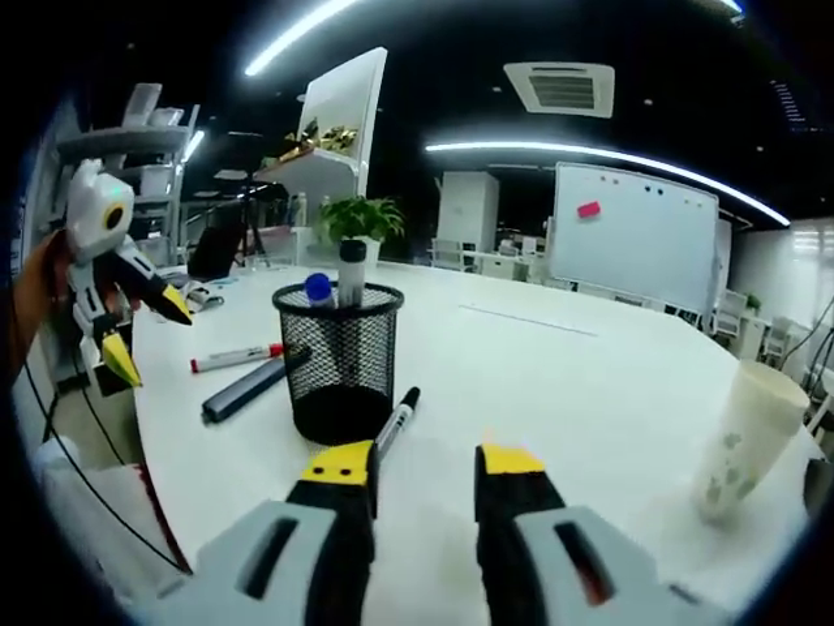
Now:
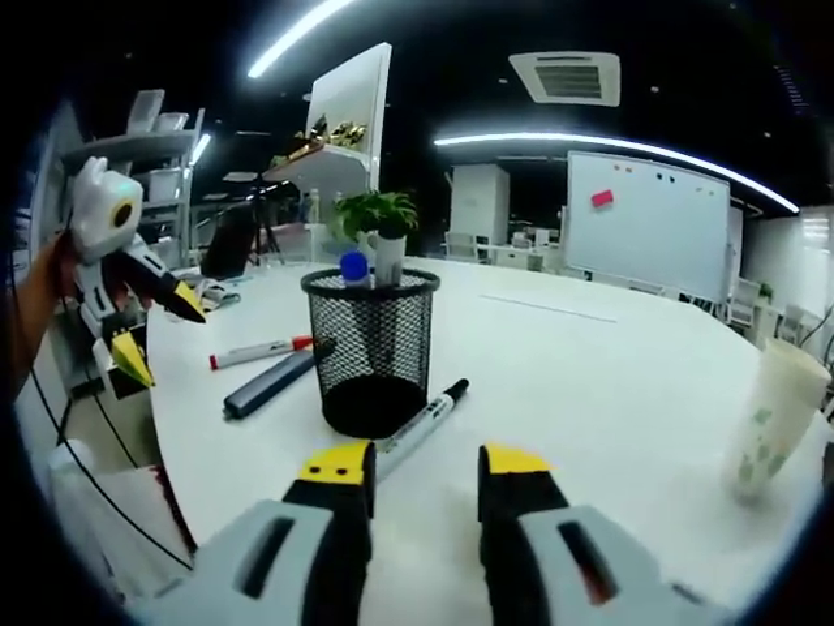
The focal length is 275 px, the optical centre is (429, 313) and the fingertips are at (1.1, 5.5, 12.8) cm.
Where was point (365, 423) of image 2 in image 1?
[333, 430]
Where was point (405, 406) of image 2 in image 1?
[373, 414]
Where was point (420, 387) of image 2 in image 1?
[386, 397]
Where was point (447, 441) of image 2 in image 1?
[412, 450]
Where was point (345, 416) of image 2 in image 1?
[314, 424]
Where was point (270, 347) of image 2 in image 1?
[248, 353]
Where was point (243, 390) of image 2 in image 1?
[220, 395]
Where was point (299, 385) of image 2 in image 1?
[274, 392]
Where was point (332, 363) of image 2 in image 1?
[303, 373]
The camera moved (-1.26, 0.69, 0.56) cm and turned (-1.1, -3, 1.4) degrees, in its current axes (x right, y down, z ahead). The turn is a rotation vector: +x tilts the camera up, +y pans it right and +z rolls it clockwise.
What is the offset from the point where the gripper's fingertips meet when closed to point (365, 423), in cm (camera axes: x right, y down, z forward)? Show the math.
In image 1: (333, 430)
Lens distortion: too large to triangulate
Depth by eye ≈ 15.9 cm
Right of the camera ≈ -4.0 cm
Down from the camera ≈ 6.9 cm
Offset = (right, down, depth) − fingertips = (-4.0, 6.9, 15.9) − (1.1, 5.5, 12.8) = (-5.1, 1.4, 3.1) cm
If I closed now, would that point be between the fingertips? no
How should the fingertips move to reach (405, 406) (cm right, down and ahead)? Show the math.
In image 1: (373, 414)
Lens distortion: too large to triangulate
Depth by eye ≈ 16.7 cm
Right of the camera ≈ -1.5 cm
Down from the camera ≈ 5.9 cm
Offset = (right, down, depth) − fingertips = (-1.5, 5.9, 16.7) − (1.1, 5.5, 12.8) = (-2.6, 0.4, 3.9) cm
If I closed now, would that point be between the fingertips? no
